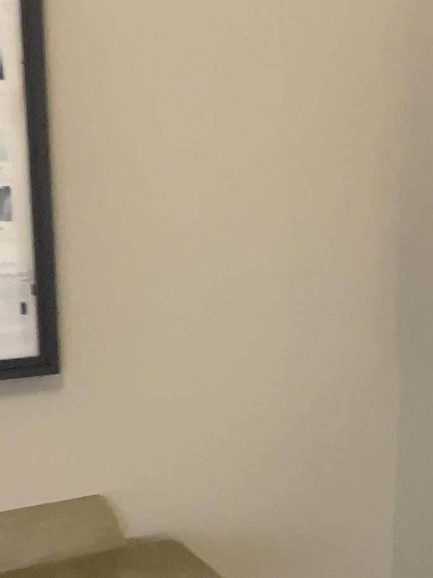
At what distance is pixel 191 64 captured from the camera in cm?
279

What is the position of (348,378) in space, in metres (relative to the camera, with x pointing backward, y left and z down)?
(-3.14, -0.41, 0.28)

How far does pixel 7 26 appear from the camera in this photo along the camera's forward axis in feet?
8.37

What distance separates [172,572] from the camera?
8.63ft

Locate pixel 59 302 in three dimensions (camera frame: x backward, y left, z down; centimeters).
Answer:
(-267, 41, 4)

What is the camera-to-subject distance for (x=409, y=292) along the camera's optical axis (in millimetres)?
3163

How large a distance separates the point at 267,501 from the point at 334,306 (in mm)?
633

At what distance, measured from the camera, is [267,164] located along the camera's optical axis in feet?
9.61

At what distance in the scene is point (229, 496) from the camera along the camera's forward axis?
302 cm

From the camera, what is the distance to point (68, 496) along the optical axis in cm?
279

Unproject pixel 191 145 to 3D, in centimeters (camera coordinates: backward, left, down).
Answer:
(-282, 7, -39)

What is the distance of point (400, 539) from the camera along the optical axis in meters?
3.30

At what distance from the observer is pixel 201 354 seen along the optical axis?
9.57 ft
